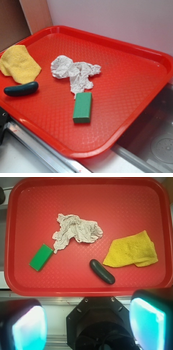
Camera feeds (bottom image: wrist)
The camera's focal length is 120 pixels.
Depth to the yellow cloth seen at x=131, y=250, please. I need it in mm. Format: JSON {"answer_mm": 259}
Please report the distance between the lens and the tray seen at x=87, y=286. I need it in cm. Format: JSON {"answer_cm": 27.4}
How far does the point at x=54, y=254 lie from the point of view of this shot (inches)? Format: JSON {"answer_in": 11.0}
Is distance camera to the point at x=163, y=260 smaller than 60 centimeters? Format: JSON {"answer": true}
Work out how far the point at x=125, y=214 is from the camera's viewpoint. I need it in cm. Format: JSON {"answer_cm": 29.3}
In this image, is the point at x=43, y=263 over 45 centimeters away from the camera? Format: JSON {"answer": false}
